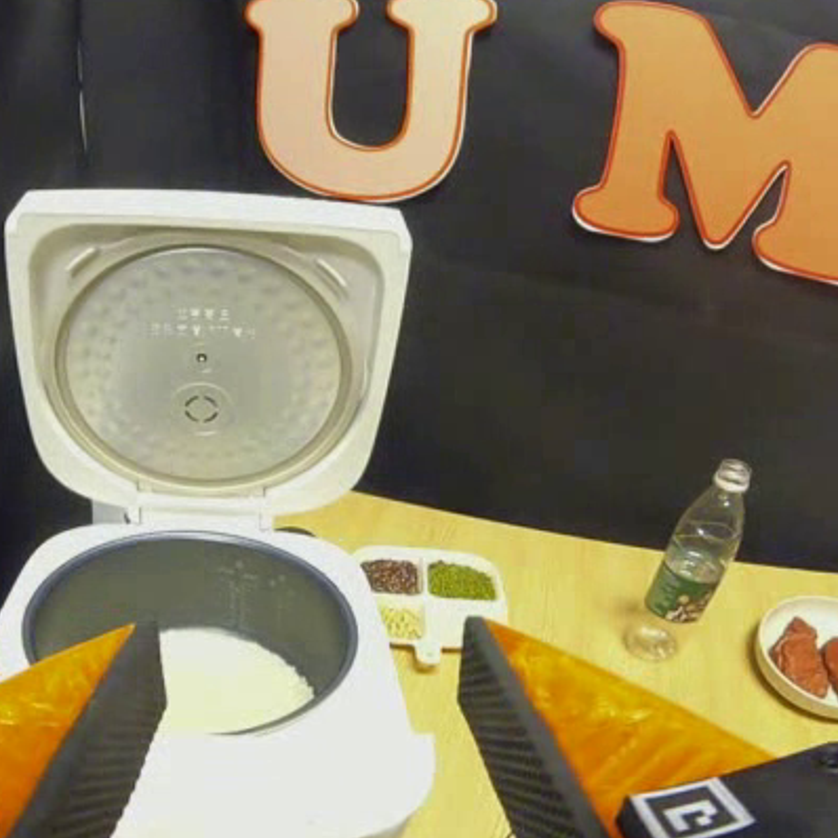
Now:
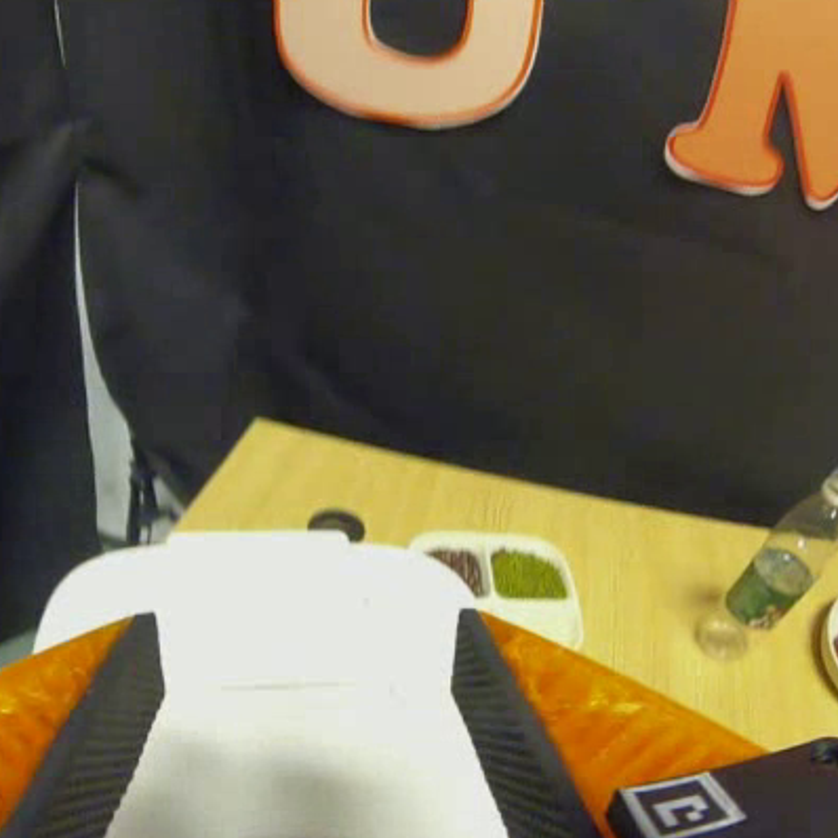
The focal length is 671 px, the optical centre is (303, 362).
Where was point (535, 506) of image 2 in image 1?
[479, 531]
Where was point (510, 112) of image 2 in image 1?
[443, 187]
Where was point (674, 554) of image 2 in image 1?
[607, 571]
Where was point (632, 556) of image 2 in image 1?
[566, 571]
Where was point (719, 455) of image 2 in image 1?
[649, 483]
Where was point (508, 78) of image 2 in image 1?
[440, 159]
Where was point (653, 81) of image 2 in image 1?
[562, 148]
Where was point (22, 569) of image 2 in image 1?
hidden
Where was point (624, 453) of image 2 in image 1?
[561, 485]
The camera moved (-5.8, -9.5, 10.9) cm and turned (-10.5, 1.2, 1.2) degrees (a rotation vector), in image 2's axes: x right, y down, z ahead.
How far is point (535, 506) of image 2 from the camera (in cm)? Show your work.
Same point in image 1: (479, 531)
Lens distortion: too large to triangulate
Depth ≈ 67.1 cm
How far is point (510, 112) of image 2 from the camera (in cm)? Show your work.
Same point in image 1: (443, 187)
Lens distortion: too large to triangulate
Depth ≈ 59.0 cm
